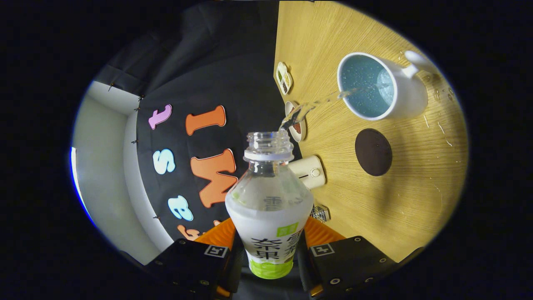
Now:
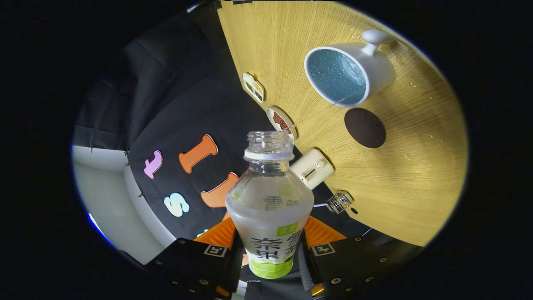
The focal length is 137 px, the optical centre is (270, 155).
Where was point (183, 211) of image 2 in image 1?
[167, 170]
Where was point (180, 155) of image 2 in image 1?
[189, 116]
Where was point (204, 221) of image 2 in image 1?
[183, 186]
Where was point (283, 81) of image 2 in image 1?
[315, 80]
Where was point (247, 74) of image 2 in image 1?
[283, 64]
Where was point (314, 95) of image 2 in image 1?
[337, 104]
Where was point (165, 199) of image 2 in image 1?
[156, 153]
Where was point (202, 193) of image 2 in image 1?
[193, 159]
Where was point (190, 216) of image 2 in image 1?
[171, 177]
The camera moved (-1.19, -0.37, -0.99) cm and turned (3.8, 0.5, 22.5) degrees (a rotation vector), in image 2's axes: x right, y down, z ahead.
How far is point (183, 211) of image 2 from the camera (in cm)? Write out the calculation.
Match in image 1: (167, 170)
Lens distortion: too large to triangulate
Depth by eye ≈ 76.5 cm
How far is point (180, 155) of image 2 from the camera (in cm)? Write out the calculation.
Match in image 1: (189, 116)
Lens distortion: too large to triangulate
Depth by eye ≈ 79.2 cm
